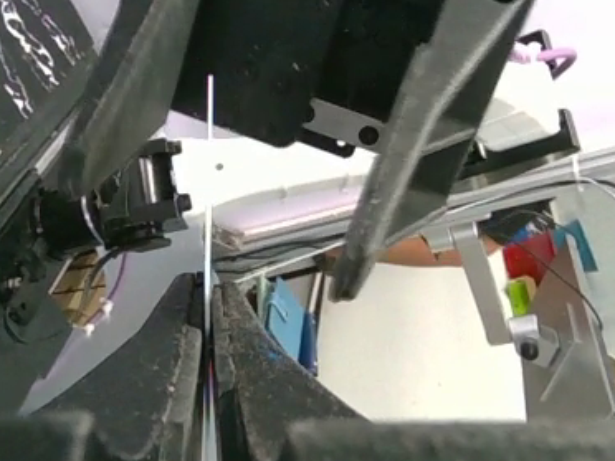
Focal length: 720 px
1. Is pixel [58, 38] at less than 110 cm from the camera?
yes
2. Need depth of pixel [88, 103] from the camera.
About 14.4 cm.
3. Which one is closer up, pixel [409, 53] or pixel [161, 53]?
Pixel [161, 53], it seems.
